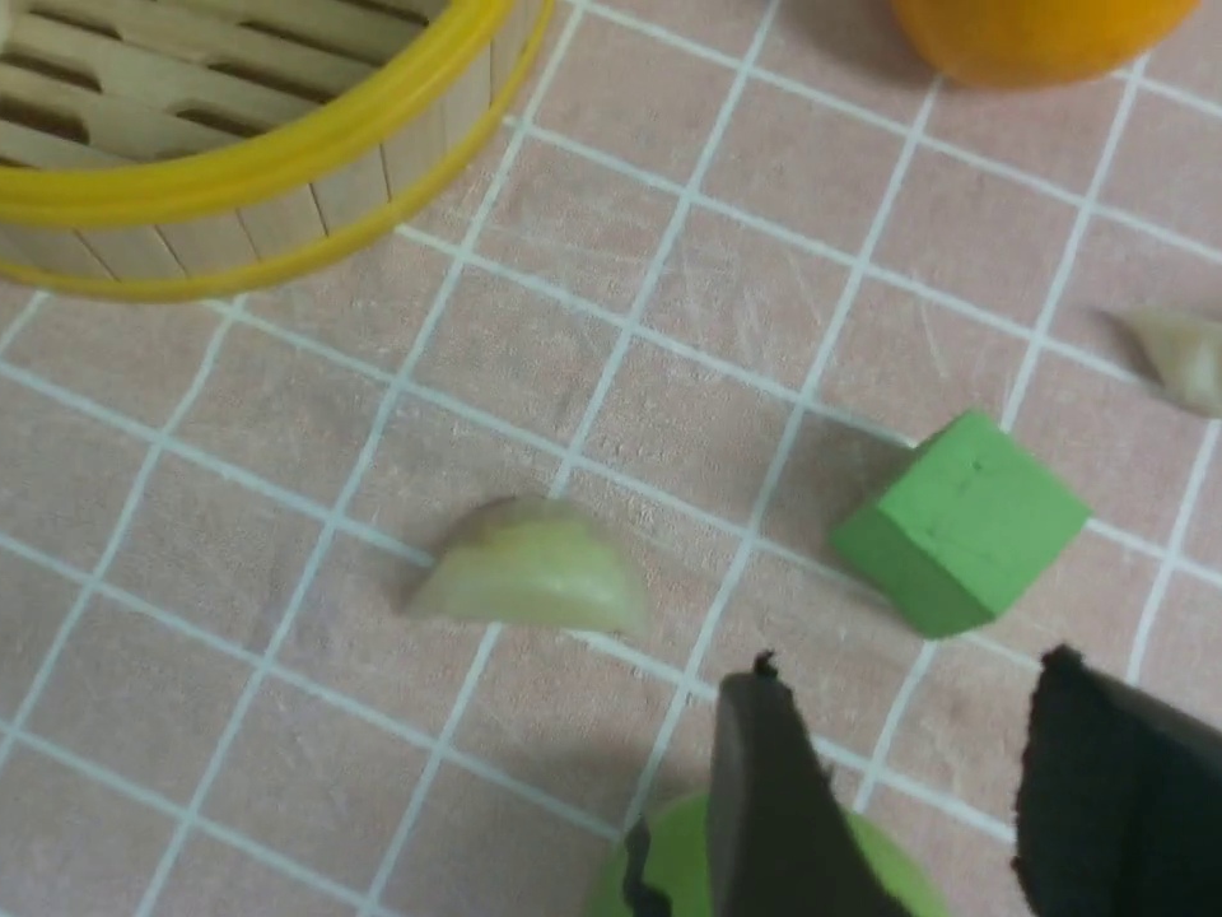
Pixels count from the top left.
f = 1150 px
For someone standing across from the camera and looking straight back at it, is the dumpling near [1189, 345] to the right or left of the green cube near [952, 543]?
left
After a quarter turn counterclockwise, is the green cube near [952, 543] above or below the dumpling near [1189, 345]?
below
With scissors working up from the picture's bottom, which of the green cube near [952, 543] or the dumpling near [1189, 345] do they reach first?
the green cube
